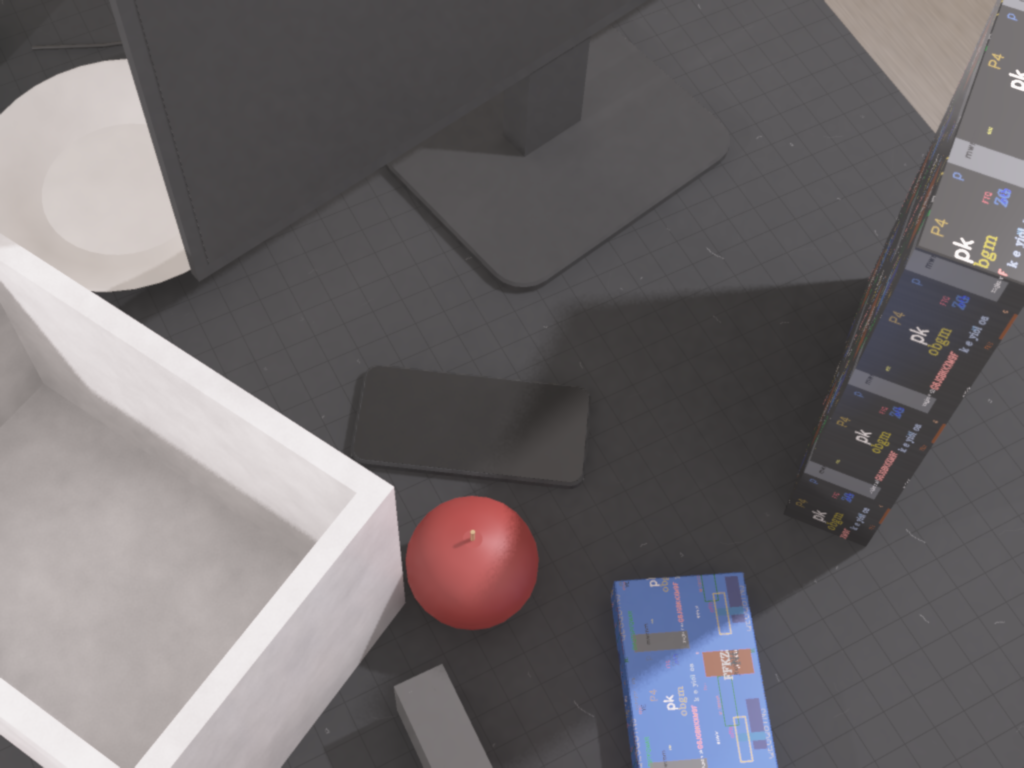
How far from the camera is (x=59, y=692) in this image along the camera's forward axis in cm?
83.3

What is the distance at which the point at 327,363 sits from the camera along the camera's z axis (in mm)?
951

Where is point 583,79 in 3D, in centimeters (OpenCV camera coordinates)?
(5.1, -21.8, 100.5)

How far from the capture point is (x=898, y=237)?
820mm

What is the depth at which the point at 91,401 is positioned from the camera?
895mm

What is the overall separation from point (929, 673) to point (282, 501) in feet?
1.329

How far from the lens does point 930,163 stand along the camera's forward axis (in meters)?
0.787

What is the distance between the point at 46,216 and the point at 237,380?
0.638 feet

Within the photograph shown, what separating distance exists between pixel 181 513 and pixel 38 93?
0.351 metres

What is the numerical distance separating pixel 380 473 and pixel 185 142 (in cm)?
26.6

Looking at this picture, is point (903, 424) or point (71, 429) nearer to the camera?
point (903, 424)

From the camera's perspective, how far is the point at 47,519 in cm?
88.6

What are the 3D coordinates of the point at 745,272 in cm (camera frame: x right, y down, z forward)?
(16.6, -7.9, 99.7)

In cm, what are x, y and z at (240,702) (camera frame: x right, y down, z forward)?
(-13.3, 15.6, 68.9)

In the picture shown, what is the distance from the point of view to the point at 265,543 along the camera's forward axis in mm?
883

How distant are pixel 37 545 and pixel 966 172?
23.17 inches

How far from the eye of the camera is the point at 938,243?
64.3cm

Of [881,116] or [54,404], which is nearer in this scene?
[54,404]

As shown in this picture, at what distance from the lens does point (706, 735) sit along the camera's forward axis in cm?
81.0

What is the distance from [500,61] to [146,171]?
0.952ft

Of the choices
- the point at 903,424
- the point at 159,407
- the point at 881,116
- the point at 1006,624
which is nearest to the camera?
the point at 903,424

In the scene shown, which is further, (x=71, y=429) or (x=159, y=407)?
(x=71, y=429)

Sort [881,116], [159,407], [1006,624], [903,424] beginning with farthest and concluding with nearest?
[881,116], [1006,624], [159,407], [903,424]
